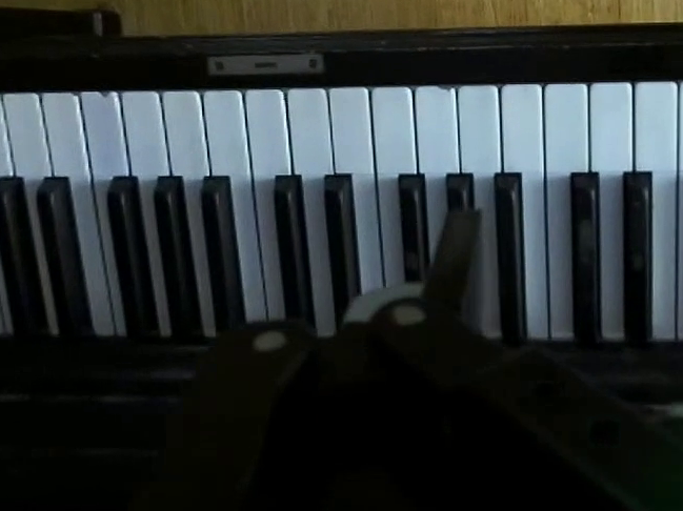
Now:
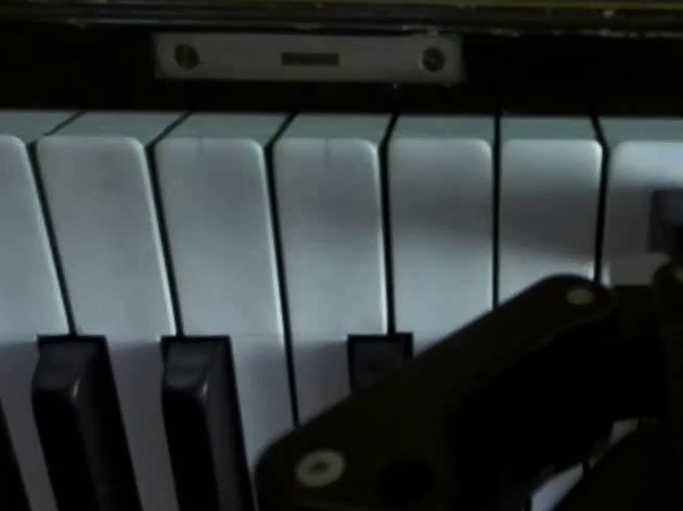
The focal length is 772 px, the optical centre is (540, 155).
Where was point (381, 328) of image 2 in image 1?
[288, 172]
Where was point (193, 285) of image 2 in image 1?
[215, 155]
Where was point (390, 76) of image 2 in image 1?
[296, 70]
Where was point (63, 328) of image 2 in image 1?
[166, 173]
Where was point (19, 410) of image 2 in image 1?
[148, 211]
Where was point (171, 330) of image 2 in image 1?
[207, 174]
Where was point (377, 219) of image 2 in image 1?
[284, 123]
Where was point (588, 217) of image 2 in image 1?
[366, 121]
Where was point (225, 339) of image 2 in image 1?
[227, 177]
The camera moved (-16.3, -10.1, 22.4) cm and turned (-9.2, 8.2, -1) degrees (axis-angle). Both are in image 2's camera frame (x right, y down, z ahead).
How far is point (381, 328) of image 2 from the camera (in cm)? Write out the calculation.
In image 1: (288, 172)
Lens distortion: small
With the camera's turn undone = (288, 172) rotated by (9.2, -8.2, 1) degrees = (156, 39)
Shift in y = 39 - 328 = -289 px
Pixels from centre = 39 - 155 = -116 px
Depth = (focal length * move down - pixels from centre * move ahead) / shift = (772 * (-10.1) - (-116) * 22.4) / (-289) = (-7797.2 - (-2598.4)) / (-289) = -5198.8 / (-289) = 18.0 cm
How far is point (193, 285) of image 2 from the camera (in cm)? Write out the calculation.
In image 1: (215, 155)
Lens distortion: small
With the camera's turn undone = (215, 155) rotated by (9.2, -8.2, 1) degrees = (71, 18)
Shift in y = 18 - 285 = -267 px
Pixels from centre = 18 - 155 = -137 px
Depth = (focal length * move down - pixels from centre * move ahead) / shift = (772 * (-10.1) - (-137) * 22.4) / (-267) = (-7797.2 - (-3068.8)) / (-267) = -4728.4 / (-267) = 17.7 cm
